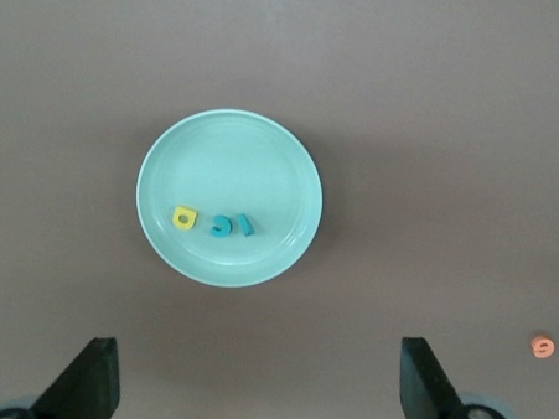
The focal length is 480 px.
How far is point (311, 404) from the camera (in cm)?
60.2
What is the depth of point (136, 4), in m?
0.49
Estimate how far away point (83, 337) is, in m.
0.57
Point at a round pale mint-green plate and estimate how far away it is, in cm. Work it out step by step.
Location: (231, 164)
Endpoints: (136, 198), (321, 198)
Span in the image = 321 - 136 = 185 px
Real span: about 19.7 cm
Depth = focal length * real span / span in the image = 480 * 19.7 / 185 = 51.1 cm
